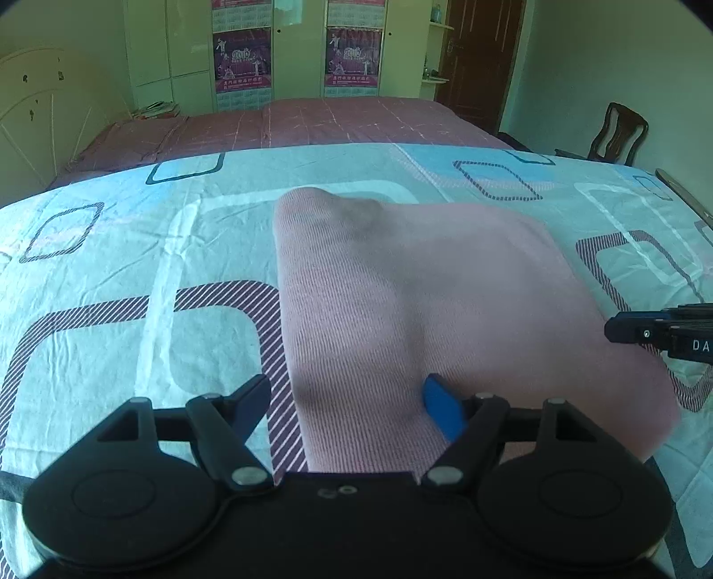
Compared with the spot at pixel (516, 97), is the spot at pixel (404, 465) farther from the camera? No.
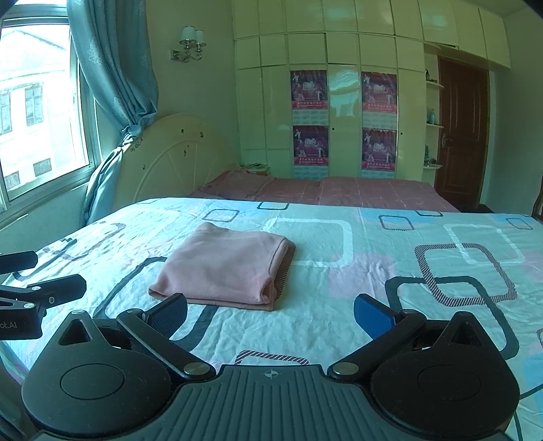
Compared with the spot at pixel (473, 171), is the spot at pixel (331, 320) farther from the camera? No.
